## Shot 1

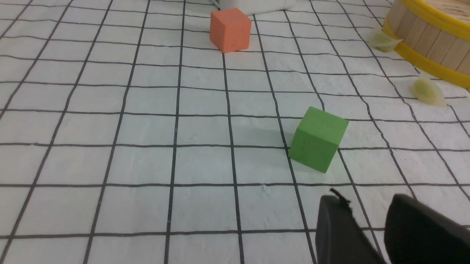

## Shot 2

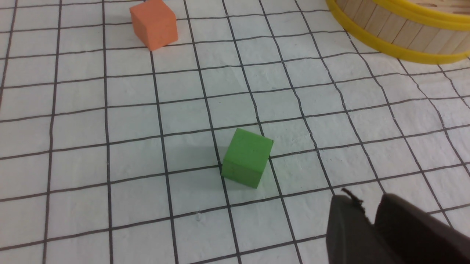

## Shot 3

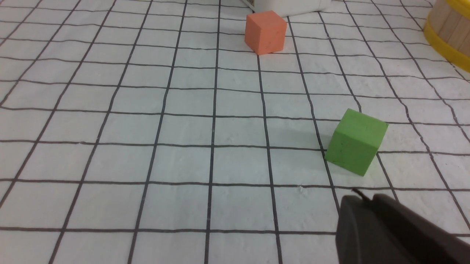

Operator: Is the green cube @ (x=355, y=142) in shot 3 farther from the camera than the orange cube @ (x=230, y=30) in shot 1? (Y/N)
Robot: N
